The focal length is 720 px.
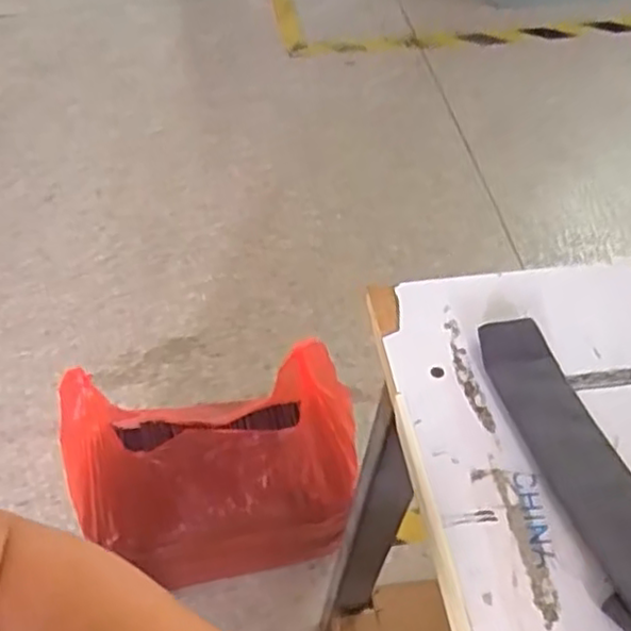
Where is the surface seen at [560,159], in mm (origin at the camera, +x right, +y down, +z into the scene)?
(581, -375, 1822)

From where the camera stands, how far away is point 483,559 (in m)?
0.377

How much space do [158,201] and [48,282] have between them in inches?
13.22

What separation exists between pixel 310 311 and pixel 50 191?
0.736 meters

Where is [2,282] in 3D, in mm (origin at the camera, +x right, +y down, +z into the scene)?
(-660, -70, 1462)

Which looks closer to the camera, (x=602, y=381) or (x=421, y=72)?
(x=602, y=381)

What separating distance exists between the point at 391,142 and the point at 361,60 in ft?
1.253

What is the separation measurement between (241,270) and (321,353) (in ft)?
2.256

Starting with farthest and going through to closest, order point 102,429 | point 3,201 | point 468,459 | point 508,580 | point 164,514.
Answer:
point 3,201, point 164,514, point 102,429, point 468,459, point 508,580

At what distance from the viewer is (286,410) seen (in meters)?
1.089

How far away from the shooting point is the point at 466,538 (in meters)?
0.384

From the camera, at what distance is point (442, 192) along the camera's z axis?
1824 mm

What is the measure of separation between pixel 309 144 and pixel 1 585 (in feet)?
4.978

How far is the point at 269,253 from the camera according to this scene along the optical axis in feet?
5.035

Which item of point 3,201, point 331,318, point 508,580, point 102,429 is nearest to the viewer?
point 508,580

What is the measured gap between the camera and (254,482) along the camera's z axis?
93.3 cm

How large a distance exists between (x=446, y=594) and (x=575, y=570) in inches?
2.63

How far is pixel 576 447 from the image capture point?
41.3cm

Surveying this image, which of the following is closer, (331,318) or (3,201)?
(331,318)

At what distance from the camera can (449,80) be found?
5.565 ft

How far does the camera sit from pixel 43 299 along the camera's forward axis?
1445 mm

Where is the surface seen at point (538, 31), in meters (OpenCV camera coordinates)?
(0.637, -0.823, 2.210)

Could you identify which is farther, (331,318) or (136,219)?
(136,219)
